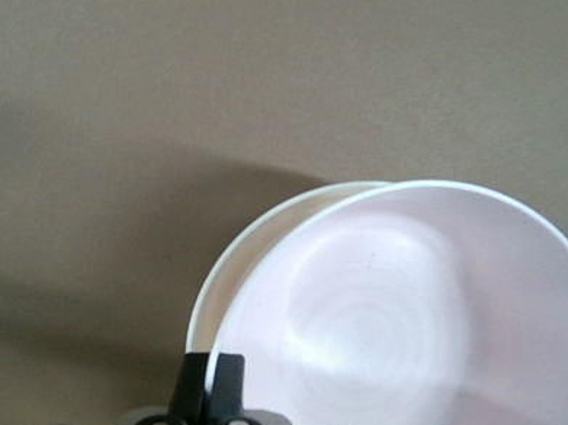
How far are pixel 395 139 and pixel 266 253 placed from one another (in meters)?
0.084

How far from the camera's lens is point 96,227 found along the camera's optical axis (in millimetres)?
209

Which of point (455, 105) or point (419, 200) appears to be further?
point (455, 105)

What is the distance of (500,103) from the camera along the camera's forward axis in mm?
232

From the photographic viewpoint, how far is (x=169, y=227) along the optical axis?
214mm

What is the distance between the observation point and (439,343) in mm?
208

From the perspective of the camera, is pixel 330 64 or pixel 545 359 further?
pixel 330 64

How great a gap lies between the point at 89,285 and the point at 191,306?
40 millimetres

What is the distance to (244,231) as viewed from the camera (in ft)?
0.700

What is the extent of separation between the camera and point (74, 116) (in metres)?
0.202

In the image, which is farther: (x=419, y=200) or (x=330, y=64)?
(x=330, y=64)

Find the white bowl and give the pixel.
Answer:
(249, 254)

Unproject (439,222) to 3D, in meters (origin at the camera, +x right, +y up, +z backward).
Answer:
(0.051, -0.003, -0.188)

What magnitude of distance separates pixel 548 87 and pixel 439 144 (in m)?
0.051

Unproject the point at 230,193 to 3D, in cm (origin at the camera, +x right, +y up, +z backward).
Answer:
(-2.1, 0.7, -21.7)

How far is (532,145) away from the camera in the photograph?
0.236 meters

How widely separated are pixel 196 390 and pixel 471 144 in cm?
15.2

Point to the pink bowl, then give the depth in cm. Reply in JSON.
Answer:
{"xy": [432, 351], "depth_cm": 20.9}

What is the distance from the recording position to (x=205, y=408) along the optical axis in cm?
13.8
